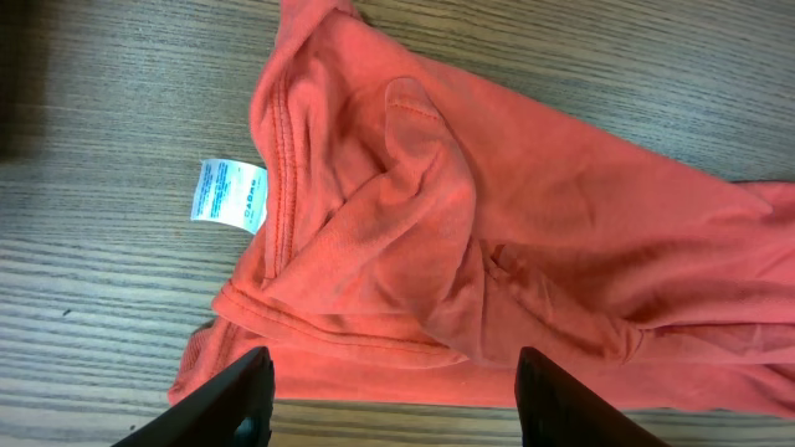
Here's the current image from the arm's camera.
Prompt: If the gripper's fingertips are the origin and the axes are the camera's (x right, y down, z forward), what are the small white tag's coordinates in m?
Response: (-0.082, -0.048, 0.104)

